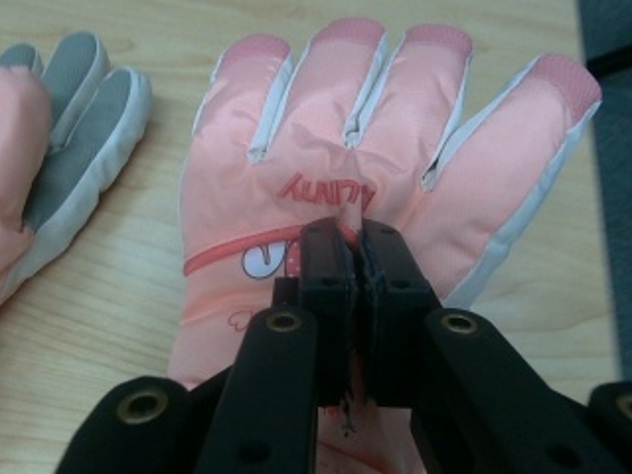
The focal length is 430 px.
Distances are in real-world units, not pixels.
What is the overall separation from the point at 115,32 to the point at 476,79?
0.735 feet

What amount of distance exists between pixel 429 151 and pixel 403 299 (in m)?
0.07

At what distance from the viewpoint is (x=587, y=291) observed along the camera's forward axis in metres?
0.20

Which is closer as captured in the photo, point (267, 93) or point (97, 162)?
point (267, 93)

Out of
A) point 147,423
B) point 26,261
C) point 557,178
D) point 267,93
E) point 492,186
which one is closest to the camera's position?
point 147,423

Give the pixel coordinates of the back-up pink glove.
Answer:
[360,160]

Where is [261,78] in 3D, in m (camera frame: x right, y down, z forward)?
(-0.018, -0.052, 0.140)

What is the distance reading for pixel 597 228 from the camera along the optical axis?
22.1 centimetres

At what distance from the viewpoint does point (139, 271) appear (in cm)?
19.0

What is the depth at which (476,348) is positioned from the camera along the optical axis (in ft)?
0.21

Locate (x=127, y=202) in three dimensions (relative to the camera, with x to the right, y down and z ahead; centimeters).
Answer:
(-9.2, -1.7, 20.5)

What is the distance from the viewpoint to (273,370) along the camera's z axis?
2.37 inches

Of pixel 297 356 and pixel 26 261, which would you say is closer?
pixel 297 356

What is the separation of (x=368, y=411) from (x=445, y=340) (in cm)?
2.8

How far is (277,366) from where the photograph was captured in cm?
6.1

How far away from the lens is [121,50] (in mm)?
253

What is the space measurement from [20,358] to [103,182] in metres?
0.08

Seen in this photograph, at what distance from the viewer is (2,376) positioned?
16.6 centimetres
